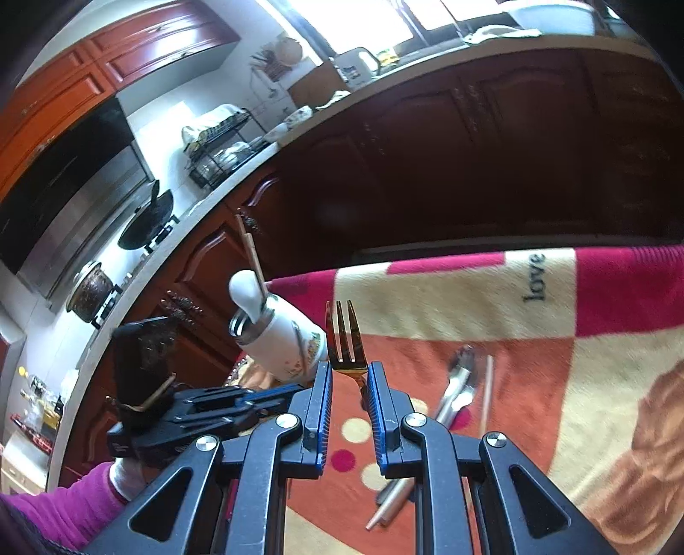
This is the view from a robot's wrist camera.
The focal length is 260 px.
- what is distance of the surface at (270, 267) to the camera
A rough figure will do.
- Somewhere near 104 centimetres.
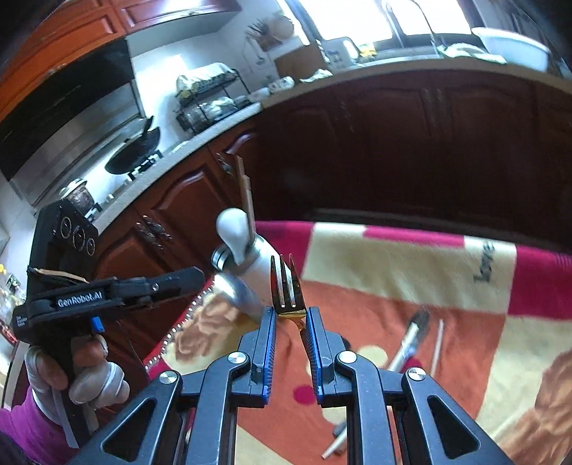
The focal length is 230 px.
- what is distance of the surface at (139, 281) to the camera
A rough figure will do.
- Somewhere near 13 centimetres.
